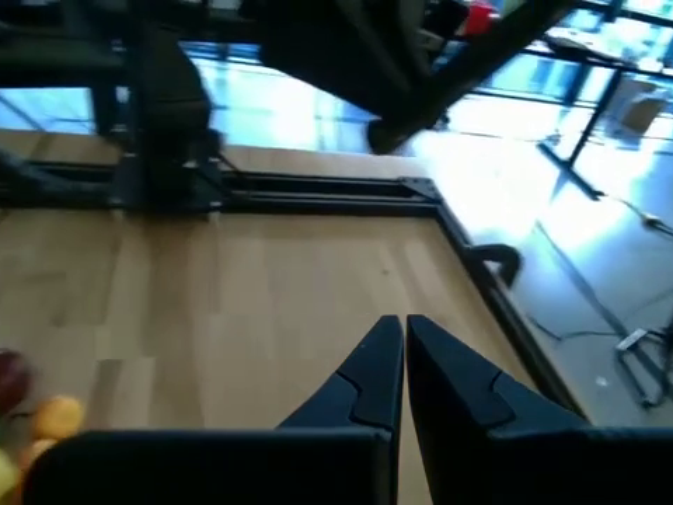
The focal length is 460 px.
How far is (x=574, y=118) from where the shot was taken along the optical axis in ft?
12.330

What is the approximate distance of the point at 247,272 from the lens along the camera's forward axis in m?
0.510

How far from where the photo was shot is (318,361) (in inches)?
17.07

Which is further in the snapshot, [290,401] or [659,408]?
[659,408]

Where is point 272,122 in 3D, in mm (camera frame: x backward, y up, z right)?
(-2728, 773, -374)

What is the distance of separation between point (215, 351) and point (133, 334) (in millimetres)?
75

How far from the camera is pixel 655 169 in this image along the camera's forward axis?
11.042ft

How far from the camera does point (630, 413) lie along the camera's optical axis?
1.518m

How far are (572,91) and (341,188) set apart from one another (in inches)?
154.22

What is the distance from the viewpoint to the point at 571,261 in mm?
2195

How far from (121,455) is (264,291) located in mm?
462

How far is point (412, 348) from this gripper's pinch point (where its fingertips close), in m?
0.020

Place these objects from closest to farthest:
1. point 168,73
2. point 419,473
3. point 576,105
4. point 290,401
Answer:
1. point 419,473
2. point 290,401
3. point 168,73
4. point 576,105

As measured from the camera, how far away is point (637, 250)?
7.844ft

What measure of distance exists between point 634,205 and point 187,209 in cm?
309.2

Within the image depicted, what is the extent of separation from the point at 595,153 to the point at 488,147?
99.0 cm

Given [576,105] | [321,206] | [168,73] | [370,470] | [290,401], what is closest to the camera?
[370,470]

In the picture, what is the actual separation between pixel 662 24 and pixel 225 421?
466.1 centimetres

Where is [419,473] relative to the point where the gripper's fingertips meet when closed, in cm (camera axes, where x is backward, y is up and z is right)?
(-25.5, -16.1, 5.0)

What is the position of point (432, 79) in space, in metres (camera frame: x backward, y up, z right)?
(-0.180, 0.070, 0.039)

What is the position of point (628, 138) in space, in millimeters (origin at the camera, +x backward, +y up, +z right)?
(-3776, 1000, 2557)

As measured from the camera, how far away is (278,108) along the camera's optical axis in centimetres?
289.4

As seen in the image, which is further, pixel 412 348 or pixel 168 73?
pixel 168 73

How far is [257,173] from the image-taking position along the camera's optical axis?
2.114ft

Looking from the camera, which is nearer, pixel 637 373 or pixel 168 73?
pixel 168 73

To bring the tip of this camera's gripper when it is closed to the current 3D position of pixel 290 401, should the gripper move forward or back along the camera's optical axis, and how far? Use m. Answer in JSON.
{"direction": "forward", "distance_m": 0.286}

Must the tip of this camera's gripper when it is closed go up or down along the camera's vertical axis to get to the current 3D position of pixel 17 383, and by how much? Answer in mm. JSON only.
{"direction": "down", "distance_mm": 76}
